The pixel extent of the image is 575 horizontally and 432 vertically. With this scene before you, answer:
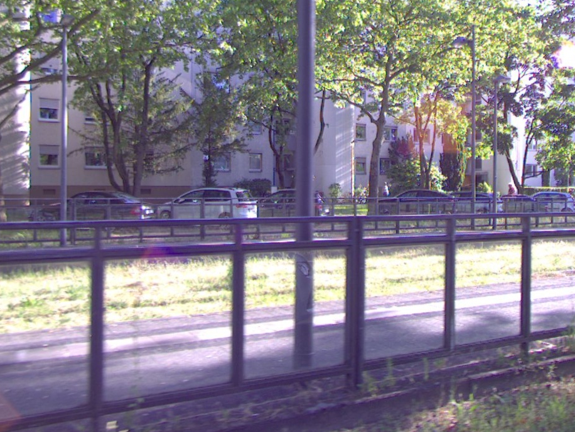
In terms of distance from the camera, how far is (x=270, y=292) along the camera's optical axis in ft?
26.7

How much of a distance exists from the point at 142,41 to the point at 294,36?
18266 mm

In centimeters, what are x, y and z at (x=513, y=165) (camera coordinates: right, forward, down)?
(2172, 5806, -466)

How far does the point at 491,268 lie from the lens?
33.0 feet

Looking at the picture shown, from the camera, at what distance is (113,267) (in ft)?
35.3

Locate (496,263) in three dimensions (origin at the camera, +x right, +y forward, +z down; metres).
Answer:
(3.75, 10.94, 0.82)

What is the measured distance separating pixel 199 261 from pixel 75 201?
3477 mm

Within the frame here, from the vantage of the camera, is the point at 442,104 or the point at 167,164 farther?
the point at 442,104

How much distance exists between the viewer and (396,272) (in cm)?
982

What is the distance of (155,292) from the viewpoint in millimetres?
8248

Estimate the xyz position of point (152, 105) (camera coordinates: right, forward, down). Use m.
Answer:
(-8.18, 37.96, -6.47)

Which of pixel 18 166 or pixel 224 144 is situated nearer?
pixel 18 166

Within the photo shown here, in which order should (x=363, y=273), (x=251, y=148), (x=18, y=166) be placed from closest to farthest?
(x=363, y=273) < (x=18, y=166) < (x=251, y=148)

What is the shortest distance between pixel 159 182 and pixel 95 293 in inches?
1391

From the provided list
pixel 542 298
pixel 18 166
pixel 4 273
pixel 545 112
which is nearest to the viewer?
pixel 542 298

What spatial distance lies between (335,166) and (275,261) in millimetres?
35146

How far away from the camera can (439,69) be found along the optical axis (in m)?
38.6

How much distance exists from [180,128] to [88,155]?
6957mm

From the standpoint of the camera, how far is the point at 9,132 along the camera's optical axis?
3387 centimetres

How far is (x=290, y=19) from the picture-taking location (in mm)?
3497

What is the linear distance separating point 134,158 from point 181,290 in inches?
1294

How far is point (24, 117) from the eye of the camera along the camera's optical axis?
113 ft
